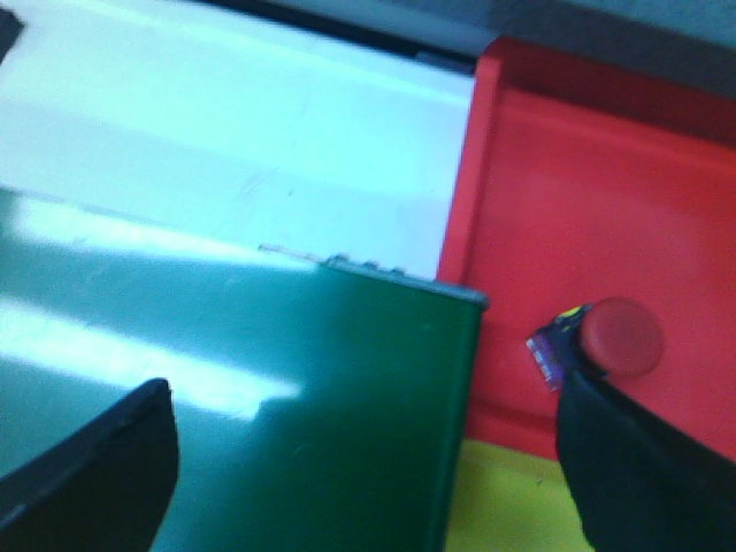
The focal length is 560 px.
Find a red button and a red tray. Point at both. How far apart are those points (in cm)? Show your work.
Red button: pixel (622, 338), depth ≈ 26.3 cm
Red tray: pixel (596, 190), depth ≈ 36.6 cm
Difference in the image plane ≈ 8.7 cm
Depth difference = 36.6 − 26.3 = 10.3 cm
Straight-line distance = √(difference in the image plane² + depth difference²) = √(8.7² + 10.3²) = 13.5 cm
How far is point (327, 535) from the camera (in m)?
0.236
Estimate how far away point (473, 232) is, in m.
0.332
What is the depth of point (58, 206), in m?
0.257
